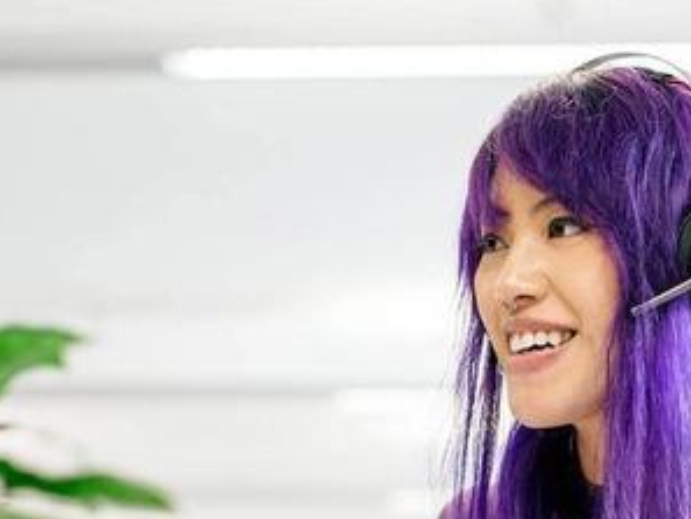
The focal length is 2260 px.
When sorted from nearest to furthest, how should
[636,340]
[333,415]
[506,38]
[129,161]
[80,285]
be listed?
1. [636,340]
2. [506,38]
3. [129,161]
4. [80,285]
5. [333,415]

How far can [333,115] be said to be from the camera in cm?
613

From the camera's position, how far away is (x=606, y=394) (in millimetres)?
1518

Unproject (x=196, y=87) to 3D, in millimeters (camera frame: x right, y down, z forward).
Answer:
(-389, -449, 5928)

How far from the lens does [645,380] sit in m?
1.48

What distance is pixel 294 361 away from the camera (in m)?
9.00

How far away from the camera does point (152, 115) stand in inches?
242

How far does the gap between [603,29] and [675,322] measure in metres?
3.95

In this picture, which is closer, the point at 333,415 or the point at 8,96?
the point at 8,96

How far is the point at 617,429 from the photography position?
1483 mm

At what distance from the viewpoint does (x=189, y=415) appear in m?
9.93

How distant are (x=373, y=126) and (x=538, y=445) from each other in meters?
4.67

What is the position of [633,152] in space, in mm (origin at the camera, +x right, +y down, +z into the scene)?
(193, -71, 1526)

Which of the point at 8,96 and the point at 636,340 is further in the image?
the point at 8,96

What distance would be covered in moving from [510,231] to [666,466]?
21 cm

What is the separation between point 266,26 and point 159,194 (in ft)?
4.89

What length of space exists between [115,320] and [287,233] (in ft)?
4.45

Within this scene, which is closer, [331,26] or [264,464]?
[331,26]

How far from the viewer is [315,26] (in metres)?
5.41

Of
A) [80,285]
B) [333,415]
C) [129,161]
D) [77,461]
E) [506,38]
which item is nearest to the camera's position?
[77,461]

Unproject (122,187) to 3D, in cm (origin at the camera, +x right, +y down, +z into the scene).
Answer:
(-67, -22, 675)

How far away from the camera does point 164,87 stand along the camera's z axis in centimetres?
593

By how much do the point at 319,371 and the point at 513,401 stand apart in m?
7.64
